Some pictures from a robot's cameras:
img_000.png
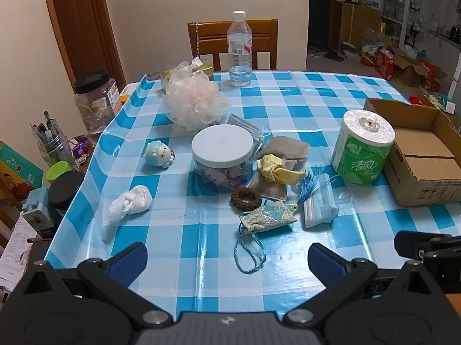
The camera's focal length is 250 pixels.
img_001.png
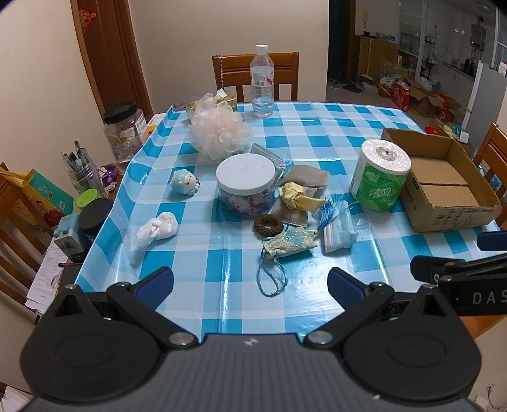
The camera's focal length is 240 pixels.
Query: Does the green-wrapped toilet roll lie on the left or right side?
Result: right
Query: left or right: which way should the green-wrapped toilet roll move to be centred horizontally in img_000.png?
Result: left
